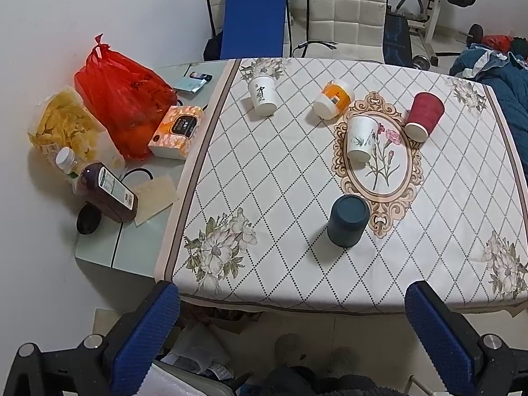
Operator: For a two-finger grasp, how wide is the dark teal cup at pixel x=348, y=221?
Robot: Approximately 6.7 centimeters
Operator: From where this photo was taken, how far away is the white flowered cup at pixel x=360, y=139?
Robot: Approximately 56.9 centimeters
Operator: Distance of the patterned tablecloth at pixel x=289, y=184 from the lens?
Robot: Approximately 59.7 centimeters
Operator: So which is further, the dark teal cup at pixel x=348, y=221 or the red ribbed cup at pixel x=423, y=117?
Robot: The red ribbed cup
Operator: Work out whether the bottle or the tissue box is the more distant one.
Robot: The tissue box
